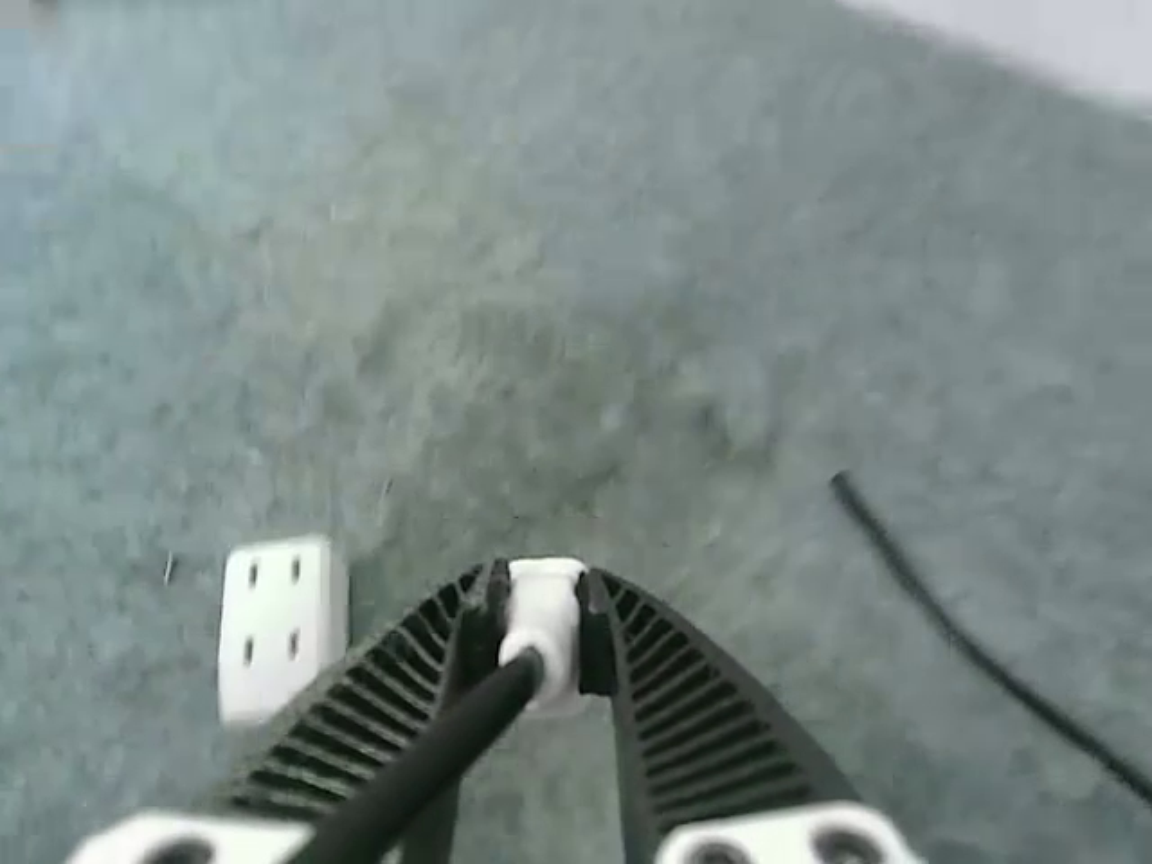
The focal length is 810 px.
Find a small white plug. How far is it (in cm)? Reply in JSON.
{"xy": [546, 630], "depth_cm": 11.7}
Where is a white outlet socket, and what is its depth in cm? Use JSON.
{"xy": [281, 627], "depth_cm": 22.4}
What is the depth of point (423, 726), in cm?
9.2
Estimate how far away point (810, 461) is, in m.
0.274
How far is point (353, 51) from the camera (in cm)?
40.0
